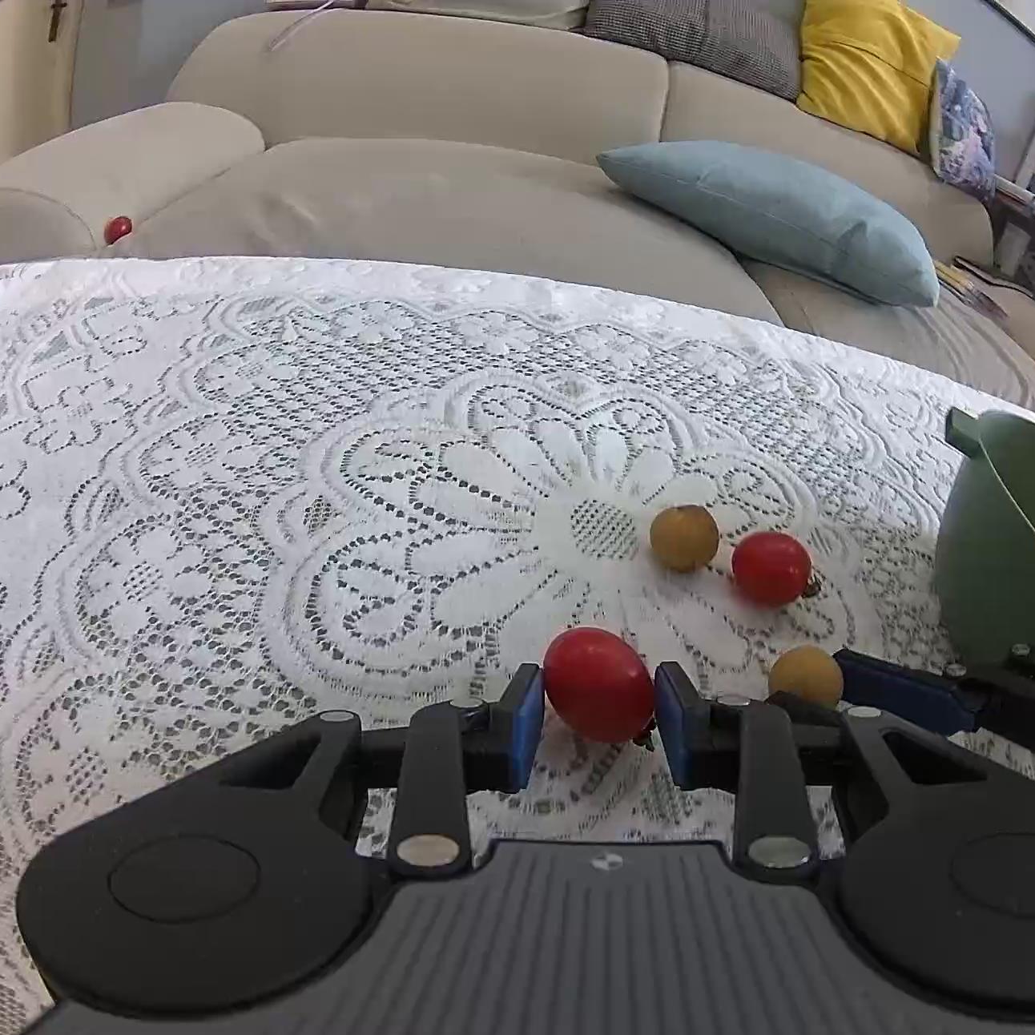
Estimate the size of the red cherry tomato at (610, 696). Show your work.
Actual size ≈ 3.2 cm
Edge pixels: (554, 640), (643, 729)
Size in the image = sqrt((643 - 554)^2 + (729 - 640)^2) = 126 px
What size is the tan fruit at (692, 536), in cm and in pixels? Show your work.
Actual size ≈ 2.7 cm
Edge pixels: (651, 545), (718, 532)
Size in the image = sqrt((718 - 651)^2 + (545 - 532)^2) = 68 px
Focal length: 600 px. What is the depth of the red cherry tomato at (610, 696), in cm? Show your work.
Depth = focal length * actual size / size in the image = 600 * 3.2 / 126 = 15.2 cm
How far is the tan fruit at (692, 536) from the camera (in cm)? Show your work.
Depth = focal length * actual size / size in the image = 600 * 2.7 / 68 = 23.8 cm
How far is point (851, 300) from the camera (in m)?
0.657
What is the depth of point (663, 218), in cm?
65.8
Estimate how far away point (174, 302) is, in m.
0.298
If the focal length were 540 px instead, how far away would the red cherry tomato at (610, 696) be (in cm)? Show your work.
Depth = focal length * actual size / size in the image = 540 * 3.2 / 126 = 13.7 cm
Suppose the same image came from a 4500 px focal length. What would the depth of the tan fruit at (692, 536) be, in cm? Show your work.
Depth = focal length * actual size / size in the image = 4500 * 2.7 / 68 = 178.7 cm
